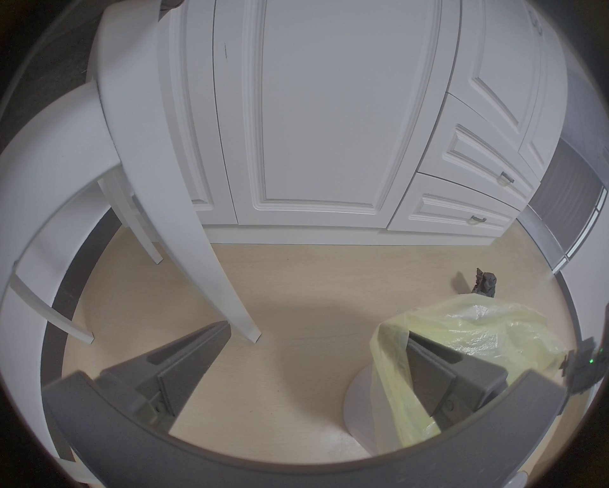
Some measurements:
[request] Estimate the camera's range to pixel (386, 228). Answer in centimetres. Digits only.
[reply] 44.9
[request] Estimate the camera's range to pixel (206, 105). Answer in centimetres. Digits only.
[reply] 19.1
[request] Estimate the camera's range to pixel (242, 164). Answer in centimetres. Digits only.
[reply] 28.2
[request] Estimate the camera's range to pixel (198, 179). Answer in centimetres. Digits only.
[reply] 29.3
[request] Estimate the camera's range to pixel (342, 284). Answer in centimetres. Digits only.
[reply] 41.0
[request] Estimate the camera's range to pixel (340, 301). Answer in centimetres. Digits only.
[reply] 37.7
